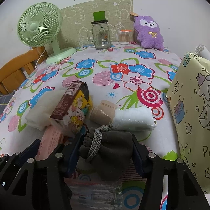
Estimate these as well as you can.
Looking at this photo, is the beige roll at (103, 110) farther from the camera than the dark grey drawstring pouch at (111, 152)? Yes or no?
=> Yes
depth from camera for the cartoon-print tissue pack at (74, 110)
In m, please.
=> 0.123 meters
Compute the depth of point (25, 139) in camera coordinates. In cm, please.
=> 14.4 centimeters
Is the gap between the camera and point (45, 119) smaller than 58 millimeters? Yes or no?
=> No
